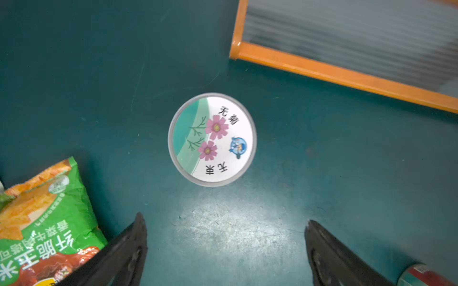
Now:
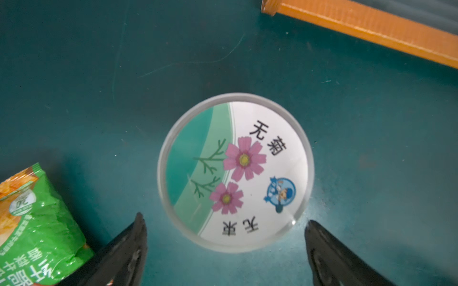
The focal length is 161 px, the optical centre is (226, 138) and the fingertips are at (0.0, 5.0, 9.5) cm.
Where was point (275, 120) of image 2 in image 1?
[232, 106]
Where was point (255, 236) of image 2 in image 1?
[225, 174]
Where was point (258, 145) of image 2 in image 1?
[223, 119]
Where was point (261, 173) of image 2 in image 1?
[226, 135]
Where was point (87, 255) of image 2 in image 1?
[100, 234]
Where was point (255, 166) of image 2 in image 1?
[222, 131]
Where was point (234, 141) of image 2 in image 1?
[210, 117]
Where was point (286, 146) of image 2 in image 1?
[239, 119]
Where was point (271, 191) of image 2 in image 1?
[233, 145]
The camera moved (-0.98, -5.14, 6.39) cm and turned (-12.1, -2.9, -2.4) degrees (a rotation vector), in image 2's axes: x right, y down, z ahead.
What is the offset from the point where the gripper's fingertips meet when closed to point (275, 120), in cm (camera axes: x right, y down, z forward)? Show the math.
Same point in image 1: (232, 106)
Lens distortion: small
Without the rotation = (232, 106) rotated by (12.1, 2.9, 2.4) degrees = (243, 69)
Shift in y = 69 - 120 = -51 px
Pixels from centre = 69 - 138 = -69 px
Depth = (focal length * move down - pixels from centre * move ahead) / shift = (161 * (-5.14) - (-69) * 6.39) / (-51) = (-827.54 - (-440.91)) / (-51) = -386.63 / (-51) = 7.6 cm
Right of the camera = (x - centre x) * depth / focal length = (275 - 226) * 7.6 / 161 = 2.3 cm
Down from the camera = (y - centre y) * depth / focal length = (120 - 138) * 7.6 / 161 = -0.8 cm
From the fingertips = (right, down, depth) - fingertips = (2.3, -0.8, 7.6) - (0.0, 5.0, 9.5) = (2.3, -5.8, -1.9) cm
Would the fingertips close on that exact spot? no
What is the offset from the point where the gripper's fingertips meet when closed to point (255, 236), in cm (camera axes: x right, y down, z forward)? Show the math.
Same point in image 1: (225, 174)
Lens distortion: small
Without the rotation = (225, 174) rotated by (12.1, 2.9, 2.4) degrees = (232, 140)
Shift in y = 140 - 236 = -96 px
Pixels from centre = 140 - 138 = 2 px
Depth = (focal length * move down - pixels from centre * move ahead) / shift = (161 * (-5.14) - 2 * 6.39) / (-96) = (-827.54 - 12.78) / (-96) = -840.32 / (-96) = 8.8 cm
Right of the camera ≈ 1.6 cm
Down from the camera ≈ 5.0 cm
From the fingertips = (right, down, depth) - fingertips = (1.6, 5.0, 8.8) - (0.0, 5.0, 9.5) = (1.6, 0.0, -0.7) cm
Would the fingertips close on that exact spot? yes
